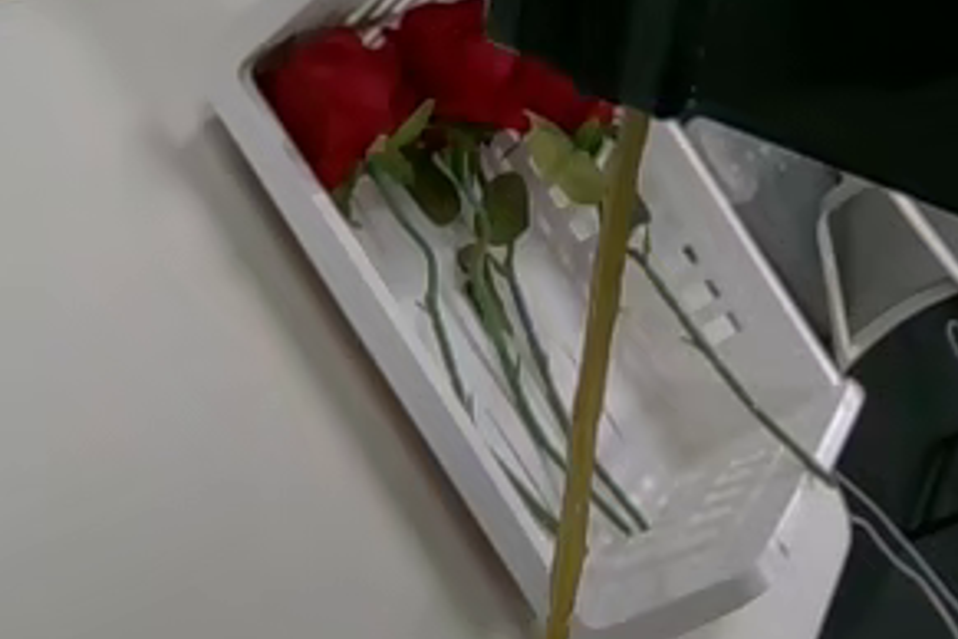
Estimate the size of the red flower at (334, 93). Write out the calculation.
True size ≈ 6.4 cm
Edge pixels: (290, 48), (378, 137)
Apparent size = √((378 - 290)² + (137 - 48)²) = 125 px
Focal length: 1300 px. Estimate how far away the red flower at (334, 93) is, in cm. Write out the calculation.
Depth = focal length · true size / apparent size = 1300 · 6.4 / 125 = 66.6 cm
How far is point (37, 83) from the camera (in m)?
0.586
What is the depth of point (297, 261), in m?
0.661
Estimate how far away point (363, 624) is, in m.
0.571
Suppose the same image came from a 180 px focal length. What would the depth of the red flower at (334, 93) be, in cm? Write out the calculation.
Depth = focal length · true size / apparent size = 180 · 6.4 / 125 = 9.2 cm
